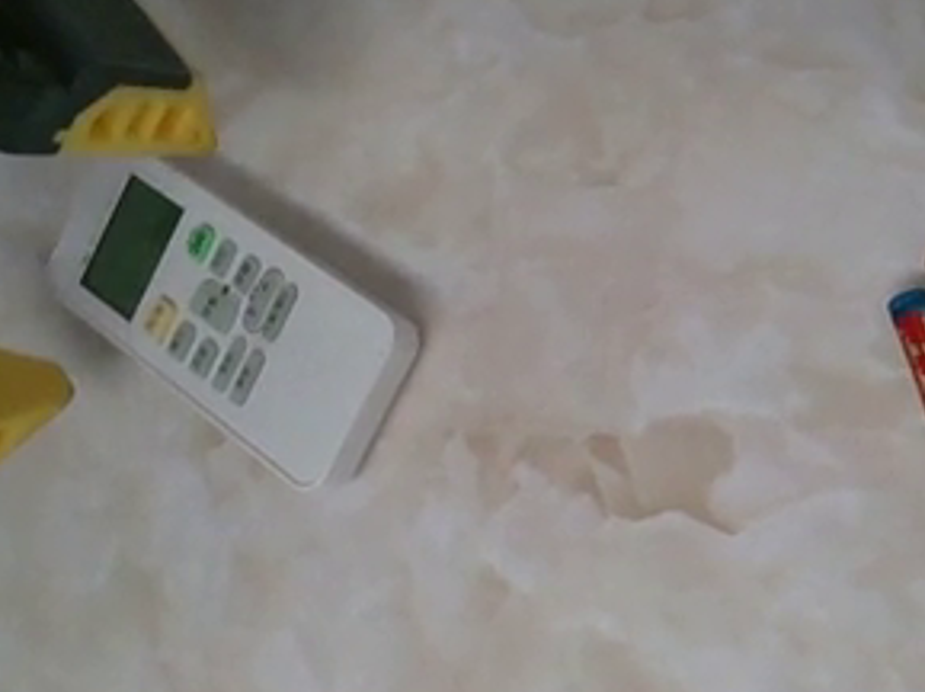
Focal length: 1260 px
To fit around the remote at (299, 363), the fingers should spread 5.5 centimeters.
The estimated depth of the remote at (299, 363) from the camera is 34.1 centimeters.
